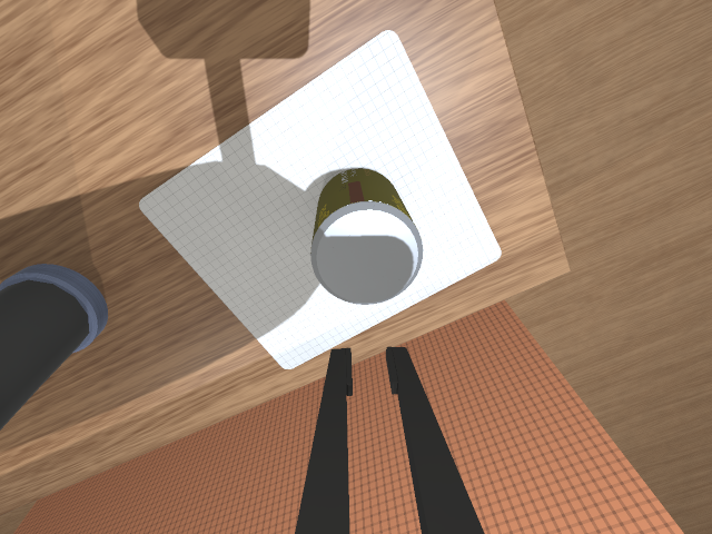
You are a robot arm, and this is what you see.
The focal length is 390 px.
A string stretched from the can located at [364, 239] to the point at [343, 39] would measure 164 mm.
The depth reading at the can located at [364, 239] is 246 mm.
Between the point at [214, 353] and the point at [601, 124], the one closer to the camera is the point at [214, 353].
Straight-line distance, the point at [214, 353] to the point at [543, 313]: 1268 mm.
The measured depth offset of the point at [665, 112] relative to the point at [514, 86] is 788 mm.
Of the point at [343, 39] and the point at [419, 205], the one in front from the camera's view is the point at [343, 39].
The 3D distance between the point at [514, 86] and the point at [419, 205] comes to 121 mm.
